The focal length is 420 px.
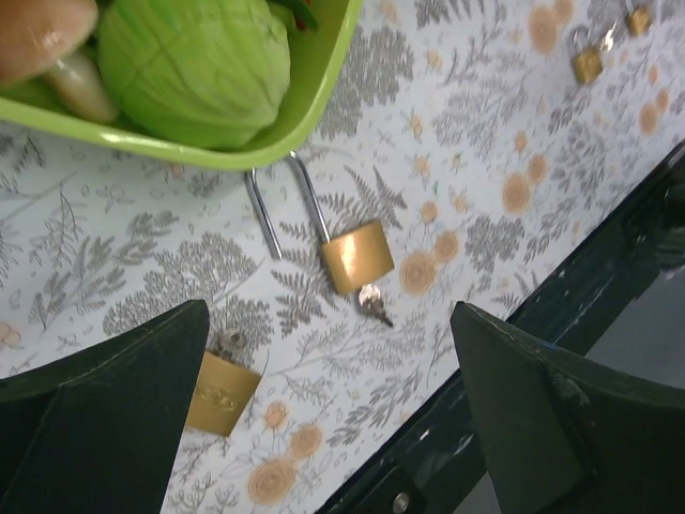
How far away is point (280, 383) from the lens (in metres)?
0.334

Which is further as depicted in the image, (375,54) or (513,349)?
(375,54)

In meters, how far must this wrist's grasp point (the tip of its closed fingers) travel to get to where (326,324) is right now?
0.202

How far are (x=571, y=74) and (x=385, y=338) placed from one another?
357mm

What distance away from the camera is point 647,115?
53.0 centimetres

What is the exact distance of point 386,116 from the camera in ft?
1.161

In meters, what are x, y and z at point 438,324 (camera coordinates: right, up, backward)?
(0.100, -0.062, -0.404)

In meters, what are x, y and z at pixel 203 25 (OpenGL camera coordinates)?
(-0.059, 0.106, -0.188)

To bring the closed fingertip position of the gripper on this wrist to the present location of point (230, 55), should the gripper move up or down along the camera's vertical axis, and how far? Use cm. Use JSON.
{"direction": "up", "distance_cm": 11.5}

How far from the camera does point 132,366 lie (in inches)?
3.73

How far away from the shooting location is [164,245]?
0.933 feet

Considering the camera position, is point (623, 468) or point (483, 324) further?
point (483, 324)

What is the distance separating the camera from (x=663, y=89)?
54.1 cm

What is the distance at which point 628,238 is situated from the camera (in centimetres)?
53.9

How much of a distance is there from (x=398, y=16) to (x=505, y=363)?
0.337 m

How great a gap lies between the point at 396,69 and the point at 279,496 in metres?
0.370

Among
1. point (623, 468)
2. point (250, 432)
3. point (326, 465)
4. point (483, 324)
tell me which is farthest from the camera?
point (326, 465)

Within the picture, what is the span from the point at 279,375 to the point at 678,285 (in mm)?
619

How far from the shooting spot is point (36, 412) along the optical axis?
0.212 ft

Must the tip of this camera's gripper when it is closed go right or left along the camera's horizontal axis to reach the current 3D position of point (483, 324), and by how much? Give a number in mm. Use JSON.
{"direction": "right", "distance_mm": 45}

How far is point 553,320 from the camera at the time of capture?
1.600ft

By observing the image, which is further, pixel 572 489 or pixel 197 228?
pixel 197 228

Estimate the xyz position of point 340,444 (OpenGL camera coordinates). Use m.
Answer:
(0.006, -0.161, -0.366)

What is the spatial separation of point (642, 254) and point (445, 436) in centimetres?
37.5

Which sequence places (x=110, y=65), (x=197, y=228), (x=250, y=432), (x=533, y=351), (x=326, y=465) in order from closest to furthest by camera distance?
1. (x=533, y=351)
2. (x=110, y=65)
3. (x=197, y=228)
4. (x=250, y=432)
5. (x=326, y=465)

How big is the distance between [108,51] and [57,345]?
0.178m

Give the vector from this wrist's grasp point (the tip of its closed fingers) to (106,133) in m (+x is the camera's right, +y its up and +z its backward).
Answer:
(-0.103, 0.076, -0.041)
